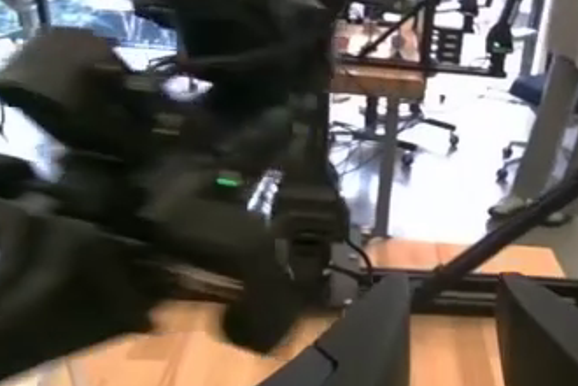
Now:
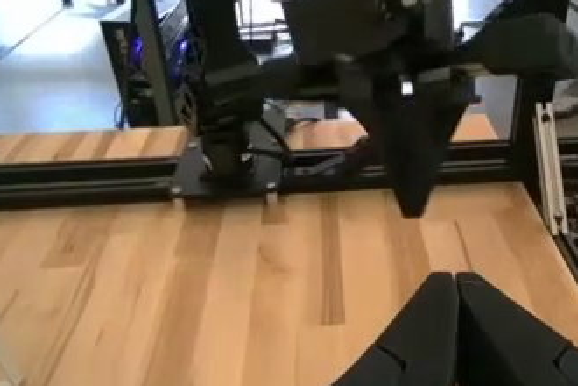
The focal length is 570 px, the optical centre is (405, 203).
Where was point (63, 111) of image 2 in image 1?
hidden
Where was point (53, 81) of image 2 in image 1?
hidden
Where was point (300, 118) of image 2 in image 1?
[371, 233]
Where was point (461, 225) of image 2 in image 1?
hidden
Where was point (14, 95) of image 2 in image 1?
hidden
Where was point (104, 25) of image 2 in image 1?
hidden
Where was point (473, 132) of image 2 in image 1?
[541, 266]
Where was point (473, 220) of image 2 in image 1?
hidden
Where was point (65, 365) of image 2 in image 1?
out of view
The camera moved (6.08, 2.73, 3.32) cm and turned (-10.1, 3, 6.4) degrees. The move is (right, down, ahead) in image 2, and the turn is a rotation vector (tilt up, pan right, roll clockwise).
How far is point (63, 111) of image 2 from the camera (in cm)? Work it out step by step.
Match in image 1: hidden, so can't triangulate
Estimated depth ≈ 284.8 cm
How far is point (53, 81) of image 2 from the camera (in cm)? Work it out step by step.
Match in image 1: hidden, so can't triangulate
Estimated depth ≈ 315.9 cm
